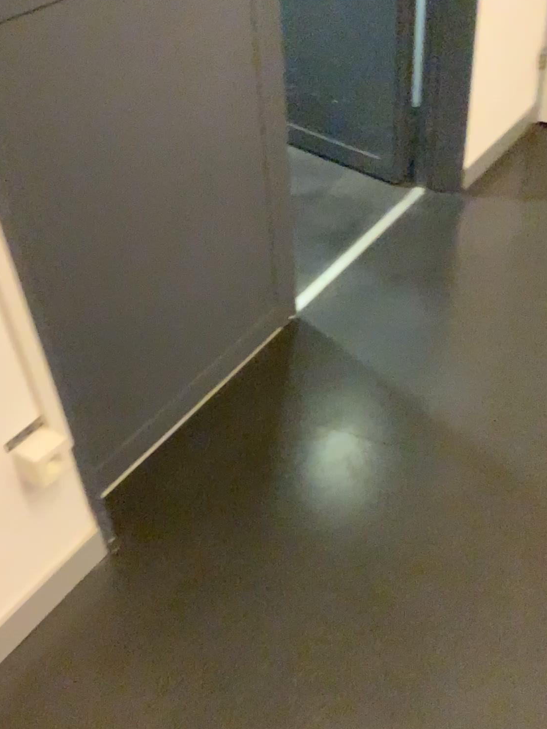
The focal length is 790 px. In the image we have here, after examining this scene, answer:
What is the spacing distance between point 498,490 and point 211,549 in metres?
0.62

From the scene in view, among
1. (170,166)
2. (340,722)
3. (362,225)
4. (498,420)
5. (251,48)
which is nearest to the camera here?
(340,722)

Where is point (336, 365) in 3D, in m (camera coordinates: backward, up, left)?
(-2.04, 0.00, -0.16)

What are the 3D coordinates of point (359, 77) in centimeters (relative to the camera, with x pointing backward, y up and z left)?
(-272, 97, -29)

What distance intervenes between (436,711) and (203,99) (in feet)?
4.14

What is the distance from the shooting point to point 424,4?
2.45 metres

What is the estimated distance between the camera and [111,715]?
1342 mm

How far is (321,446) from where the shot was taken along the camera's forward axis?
1.82 meters

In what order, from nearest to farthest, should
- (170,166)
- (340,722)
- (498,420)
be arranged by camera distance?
(340,722) → (170,166) → (498,420)

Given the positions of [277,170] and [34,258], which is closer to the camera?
[34,258]

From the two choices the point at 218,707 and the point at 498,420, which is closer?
the point at 218,707

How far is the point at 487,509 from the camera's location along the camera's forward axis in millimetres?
1642

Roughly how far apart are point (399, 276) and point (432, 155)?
0.57 metres

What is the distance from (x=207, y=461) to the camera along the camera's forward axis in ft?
5.95

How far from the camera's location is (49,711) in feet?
4.45

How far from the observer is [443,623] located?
144 centimetres

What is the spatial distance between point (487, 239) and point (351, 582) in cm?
137

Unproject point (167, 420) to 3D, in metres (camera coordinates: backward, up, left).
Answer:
(-1.89, -0.13, 0.25)

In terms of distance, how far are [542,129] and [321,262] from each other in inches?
52.1

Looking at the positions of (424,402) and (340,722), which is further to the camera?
(424,402)

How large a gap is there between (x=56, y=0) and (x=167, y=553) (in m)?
1.03

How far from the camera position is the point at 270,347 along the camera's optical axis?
7.00ft

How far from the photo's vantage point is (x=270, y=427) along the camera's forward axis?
1.88m
